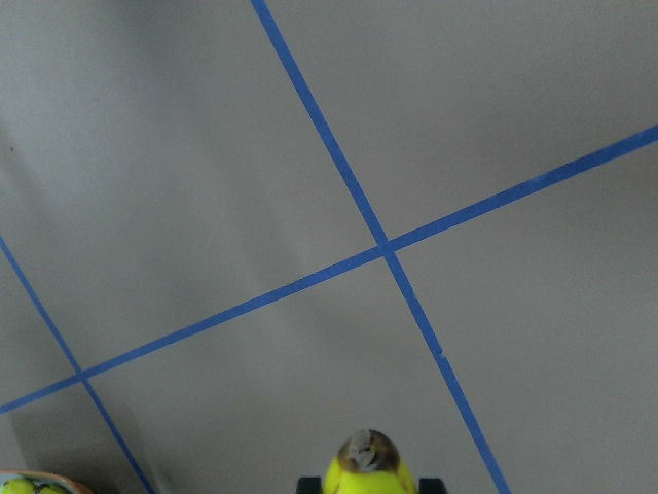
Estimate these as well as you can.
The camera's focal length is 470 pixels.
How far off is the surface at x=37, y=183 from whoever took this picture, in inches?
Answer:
The camera is 19.3 inches from the surface at x=37, y=183.
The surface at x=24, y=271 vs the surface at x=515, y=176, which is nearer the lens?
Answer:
the surface at x=515, y=176
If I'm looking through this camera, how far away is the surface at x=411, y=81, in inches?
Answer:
It's 13.8 inches away.
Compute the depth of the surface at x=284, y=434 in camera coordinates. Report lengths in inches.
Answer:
Close to 18.9 inches.
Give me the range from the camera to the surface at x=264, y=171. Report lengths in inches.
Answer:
16.0 inches or so.
